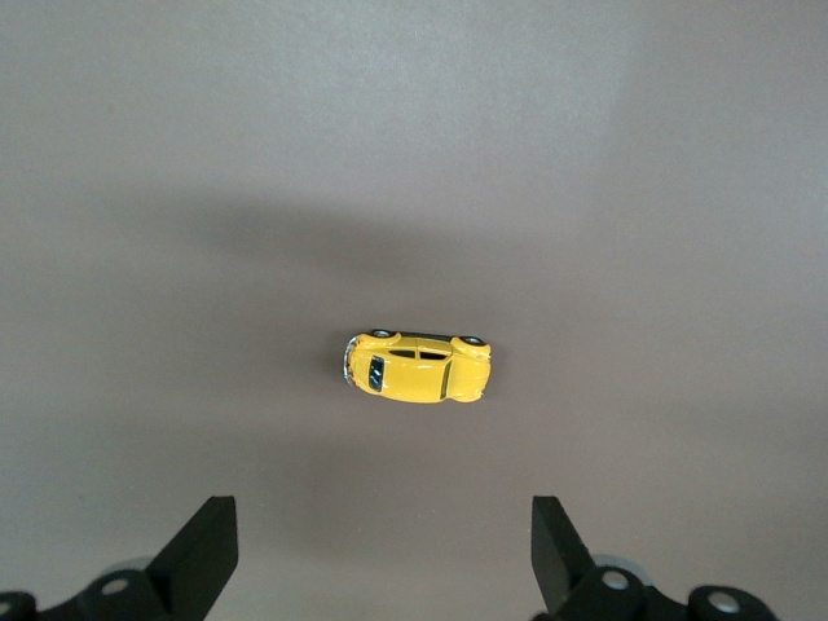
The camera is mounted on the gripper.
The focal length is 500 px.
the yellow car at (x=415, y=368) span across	50 mm
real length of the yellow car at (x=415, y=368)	108 mm
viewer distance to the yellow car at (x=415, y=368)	353 mm
